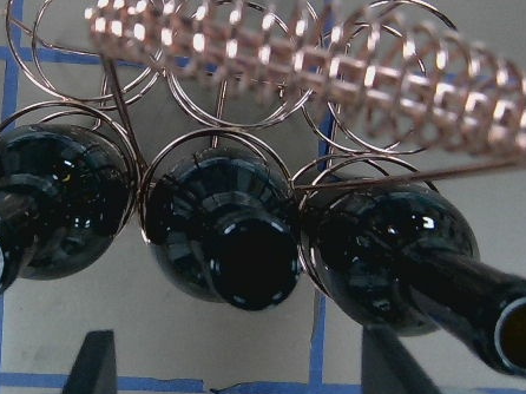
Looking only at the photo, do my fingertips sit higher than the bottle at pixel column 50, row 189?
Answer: No.
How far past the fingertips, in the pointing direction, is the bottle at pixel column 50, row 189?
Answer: 2.0 inches.
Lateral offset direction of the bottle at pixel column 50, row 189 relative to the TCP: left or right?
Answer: Left.
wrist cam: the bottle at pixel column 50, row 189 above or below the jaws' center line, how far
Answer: 1.6 inches up.
